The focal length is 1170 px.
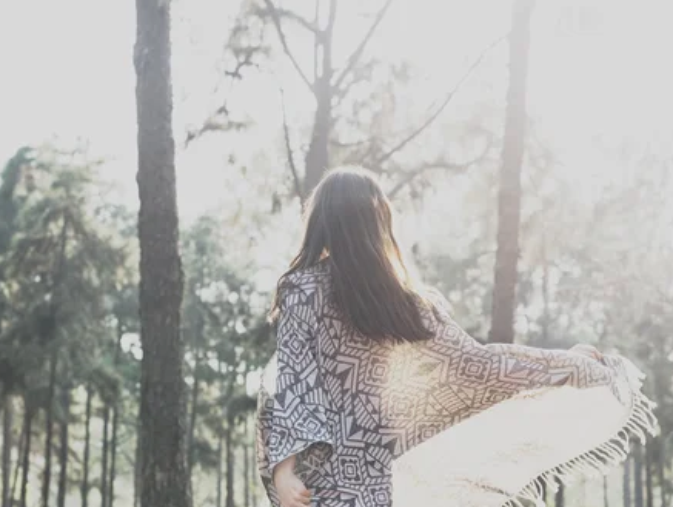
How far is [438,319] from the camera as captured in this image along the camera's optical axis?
435 cm

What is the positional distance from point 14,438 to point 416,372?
3152 cm

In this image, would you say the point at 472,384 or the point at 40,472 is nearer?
the point at 472,384

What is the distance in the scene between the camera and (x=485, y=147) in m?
15.2

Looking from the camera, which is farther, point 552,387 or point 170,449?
point 170,449

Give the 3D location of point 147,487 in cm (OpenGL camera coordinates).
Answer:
(-136, -168, -836)

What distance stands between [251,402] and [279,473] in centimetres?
2639

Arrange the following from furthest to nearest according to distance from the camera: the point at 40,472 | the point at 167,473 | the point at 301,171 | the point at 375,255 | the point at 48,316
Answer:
1. the point at 40,472
2. the point at 48,316
3. the point at 301,171
4. the point at 167,473
5. the point at 375,255

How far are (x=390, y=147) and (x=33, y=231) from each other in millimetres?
10673

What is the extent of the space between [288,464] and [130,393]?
30778 mm

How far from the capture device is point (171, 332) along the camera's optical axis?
8456 mm

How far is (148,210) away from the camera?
340 inches

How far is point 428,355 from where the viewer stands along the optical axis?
4366 millimetres

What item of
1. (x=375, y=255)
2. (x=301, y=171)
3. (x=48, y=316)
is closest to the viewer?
(x=375, y=255)

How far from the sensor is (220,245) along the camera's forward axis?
32515 mm

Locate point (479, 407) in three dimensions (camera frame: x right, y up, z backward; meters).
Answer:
(0.56, -0.60, -4.55)

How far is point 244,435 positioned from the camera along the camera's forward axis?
36.9 m

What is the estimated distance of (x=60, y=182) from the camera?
2379 centimetres

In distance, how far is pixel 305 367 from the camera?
415 cm

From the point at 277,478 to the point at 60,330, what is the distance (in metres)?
20.3

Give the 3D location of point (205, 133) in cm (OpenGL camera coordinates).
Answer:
(-152, 140, -1368)

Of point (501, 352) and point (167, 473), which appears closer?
point (501, 352)

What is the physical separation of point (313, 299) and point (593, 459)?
1.68 m
